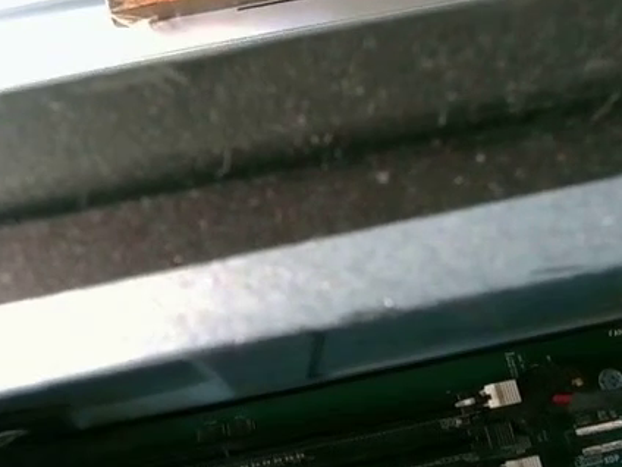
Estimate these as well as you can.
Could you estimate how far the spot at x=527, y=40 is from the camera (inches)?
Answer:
approx. 1.5 inches
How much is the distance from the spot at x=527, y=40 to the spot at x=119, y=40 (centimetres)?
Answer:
approx. 23.6 centimetres
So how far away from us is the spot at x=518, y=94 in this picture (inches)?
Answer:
approx. 1.4 inches
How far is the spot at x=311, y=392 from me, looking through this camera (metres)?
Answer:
approx. 0.169 metres
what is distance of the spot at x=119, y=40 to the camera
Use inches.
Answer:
approx. 9.6 inches
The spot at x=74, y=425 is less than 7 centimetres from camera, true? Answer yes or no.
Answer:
no
